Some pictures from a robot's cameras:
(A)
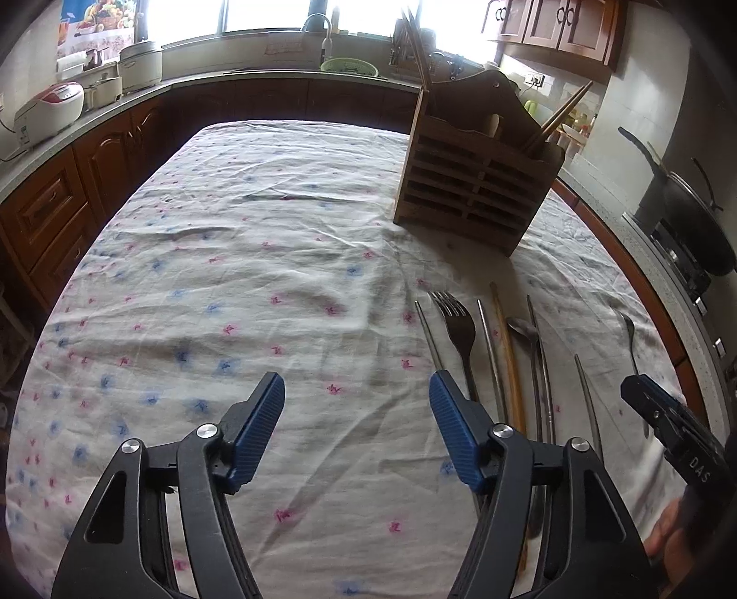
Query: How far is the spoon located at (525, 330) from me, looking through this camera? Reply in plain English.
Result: Looking through the camera, the spoon located at (525, 330) is about 20.6 cm away.
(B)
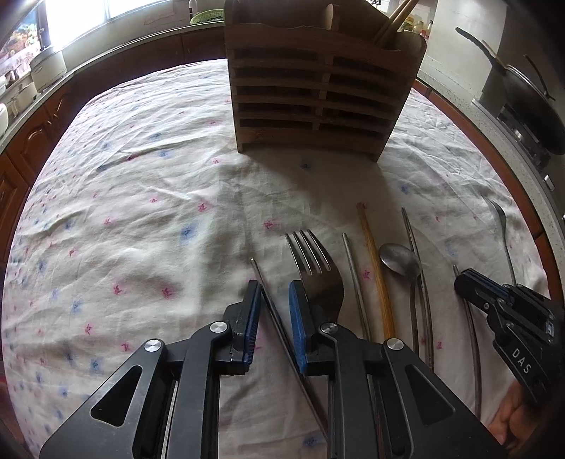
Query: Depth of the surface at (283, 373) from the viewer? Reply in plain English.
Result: Seen from the camera, the surface at (283, 373) lies at a depth of 10.3 cm.
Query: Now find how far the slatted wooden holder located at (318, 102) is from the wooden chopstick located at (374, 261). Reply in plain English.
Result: As the crow flies, the wooden chopstick located at (374, 261) to the slatted wooden holder located at (318, 102) is 12.7 cm.
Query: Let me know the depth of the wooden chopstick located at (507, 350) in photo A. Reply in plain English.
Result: The wooden chopstick located at (507, 350) in photo A is at a depth of 19.6 cm.
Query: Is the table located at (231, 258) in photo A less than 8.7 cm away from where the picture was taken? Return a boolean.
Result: False
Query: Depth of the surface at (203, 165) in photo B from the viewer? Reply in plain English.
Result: The camera sees the surface at (203, 165) in photo B at a depth of 17.7 cm.
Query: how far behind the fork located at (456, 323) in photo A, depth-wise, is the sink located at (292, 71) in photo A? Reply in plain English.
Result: Along the viewing axis, the sink located at (292, 71) in photo A lies beyond the fork located at (456, 323) in photo A by 76.4 cm.
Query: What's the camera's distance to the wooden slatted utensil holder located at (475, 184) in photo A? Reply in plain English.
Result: The wooden slatted utensil holder located at (475, 184) in photo A lies at roughly 23.8 cm from the camera.
